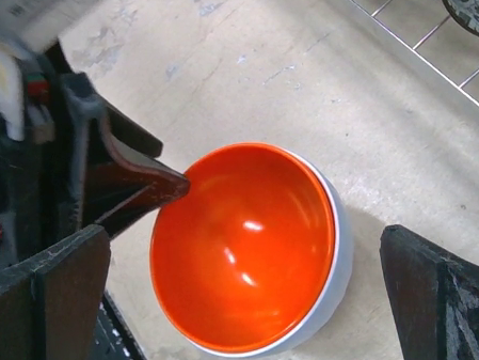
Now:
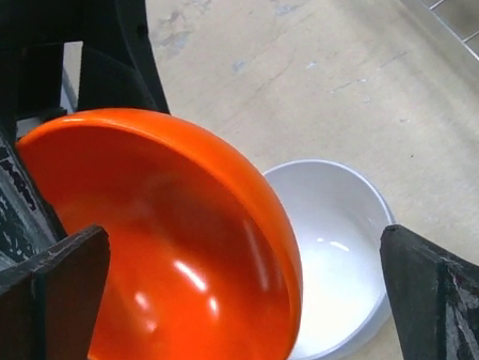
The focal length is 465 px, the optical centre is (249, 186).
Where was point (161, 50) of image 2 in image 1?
[95, 68]
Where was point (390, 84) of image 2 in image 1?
[318, 67]
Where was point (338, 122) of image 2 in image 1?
[273, 112]
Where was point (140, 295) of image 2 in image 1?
hidden
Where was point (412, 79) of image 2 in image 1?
[337, 59]
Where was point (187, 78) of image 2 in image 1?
[123, 91]
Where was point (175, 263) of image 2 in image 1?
hidden
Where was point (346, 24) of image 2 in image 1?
[268, 14]
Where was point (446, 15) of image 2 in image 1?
out of view
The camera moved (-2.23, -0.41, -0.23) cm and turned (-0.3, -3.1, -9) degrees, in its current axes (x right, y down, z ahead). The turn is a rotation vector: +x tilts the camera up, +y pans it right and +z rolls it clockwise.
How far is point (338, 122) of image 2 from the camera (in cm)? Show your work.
In image 1: (273, 112)
Lens distortion: small
Corrected for the turn = (273, 112) rotated by (0.3, 3.1, 9) degrees = (310, 116)
Parallax in x = 310 − 338 = -28 px
Pixels from centre = 310 − 249 = 61 px
Depth = (focal length × move right − pixels from centre × move ahead) / parallax = (465 × (-2.23) − 61 × (-0.23)) / (-28) = (-1036.95 − (-14.03)) / (-28) = -1022.92 / (-28) = 36.5 cm
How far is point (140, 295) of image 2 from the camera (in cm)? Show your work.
In image 1: hidden, so can't triangulate
Estimated depth ≈ 18.5 cm
